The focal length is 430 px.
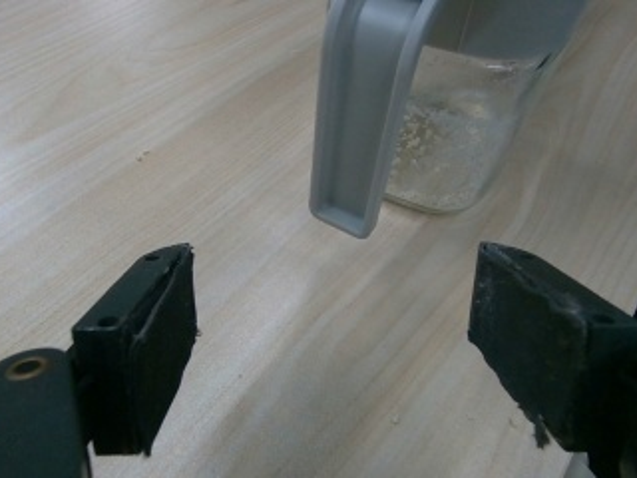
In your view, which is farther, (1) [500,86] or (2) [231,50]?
(2) [231,50]

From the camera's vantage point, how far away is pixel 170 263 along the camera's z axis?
0.084 meters

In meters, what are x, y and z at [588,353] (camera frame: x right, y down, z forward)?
(0.040, 0.017, 0.066)

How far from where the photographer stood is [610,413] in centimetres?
6.8

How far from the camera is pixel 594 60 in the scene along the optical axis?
0.248 m

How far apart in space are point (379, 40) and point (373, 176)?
3.6 cm

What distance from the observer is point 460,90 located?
13.1 cm

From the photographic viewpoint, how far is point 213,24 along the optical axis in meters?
0.261

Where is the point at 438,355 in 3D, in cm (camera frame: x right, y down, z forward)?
(3.9, 3.8, 14.1)

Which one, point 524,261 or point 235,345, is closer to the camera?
point 524,261

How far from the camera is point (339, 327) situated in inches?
5.73

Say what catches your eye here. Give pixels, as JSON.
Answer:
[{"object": "clear glass jar", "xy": [460, 140]}]

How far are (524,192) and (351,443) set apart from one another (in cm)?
12.6

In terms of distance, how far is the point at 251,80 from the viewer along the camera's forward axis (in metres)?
0.227

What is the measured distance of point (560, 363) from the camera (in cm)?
7.1

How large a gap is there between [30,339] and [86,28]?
0.204 m

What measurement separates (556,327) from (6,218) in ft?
0.627
